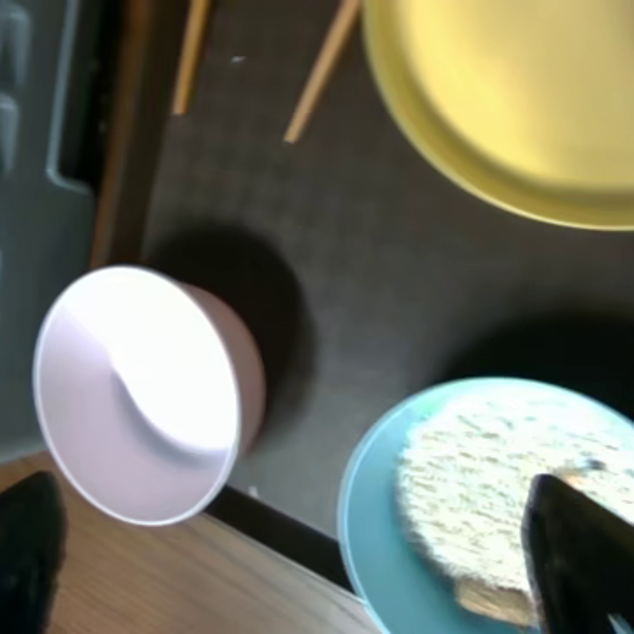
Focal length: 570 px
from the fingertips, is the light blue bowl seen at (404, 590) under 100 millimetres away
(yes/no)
No
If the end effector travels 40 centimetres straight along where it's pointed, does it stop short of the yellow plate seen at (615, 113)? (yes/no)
No
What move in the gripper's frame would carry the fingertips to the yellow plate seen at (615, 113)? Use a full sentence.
Move the gripper 4.6 inches to the right, 2.1 inches up and 5.7 inches forward.
